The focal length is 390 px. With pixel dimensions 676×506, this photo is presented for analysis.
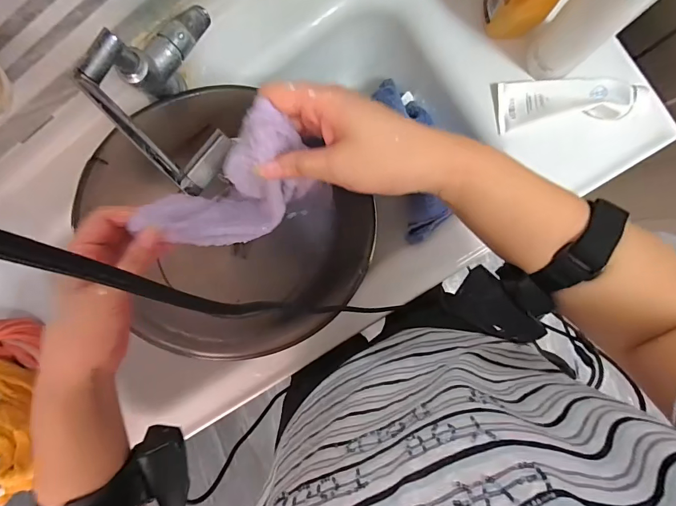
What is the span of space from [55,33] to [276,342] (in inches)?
18.49

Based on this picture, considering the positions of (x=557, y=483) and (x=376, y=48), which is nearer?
(x=557, y=483)

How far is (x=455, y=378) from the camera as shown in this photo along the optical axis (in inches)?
11.46

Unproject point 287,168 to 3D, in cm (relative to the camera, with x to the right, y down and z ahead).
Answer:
(-3.4, -5.5, 25.4)

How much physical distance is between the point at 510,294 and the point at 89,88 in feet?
1.466

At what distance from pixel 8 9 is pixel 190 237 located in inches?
13.42

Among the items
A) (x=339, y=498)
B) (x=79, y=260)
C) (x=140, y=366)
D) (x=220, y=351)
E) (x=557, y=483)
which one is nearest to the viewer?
(x=79, y=260)

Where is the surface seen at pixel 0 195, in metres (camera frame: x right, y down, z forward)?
(-0.541, -0.091, 0.581)

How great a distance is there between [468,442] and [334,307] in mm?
279

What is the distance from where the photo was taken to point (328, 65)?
60.2cm

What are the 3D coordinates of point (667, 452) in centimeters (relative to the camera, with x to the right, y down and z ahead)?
(15.1, 9.3, 18.7)

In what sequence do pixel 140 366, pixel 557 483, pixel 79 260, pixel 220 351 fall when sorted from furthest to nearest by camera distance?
pixel 140 366 > pixel 220 351 > pixel 557 483 > pixel 79 260

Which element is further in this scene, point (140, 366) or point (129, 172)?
point (140, 366)

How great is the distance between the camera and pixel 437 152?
0.237 metres

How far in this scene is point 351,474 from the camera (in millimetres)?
229

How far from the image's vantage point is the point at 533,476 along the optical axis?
186mm

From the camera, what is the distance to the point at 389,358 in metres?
0.386

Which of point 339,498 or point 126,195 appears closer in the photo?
point 339,498

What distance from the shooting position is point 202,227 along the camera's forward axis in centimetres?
31.2

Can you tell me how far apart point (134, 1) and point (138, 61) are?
10.0 cm

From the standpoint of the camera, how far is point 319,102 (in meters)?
0.232

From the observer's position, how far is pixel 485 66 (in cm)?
53.2

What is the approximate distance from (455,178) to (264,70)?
0.447 meters
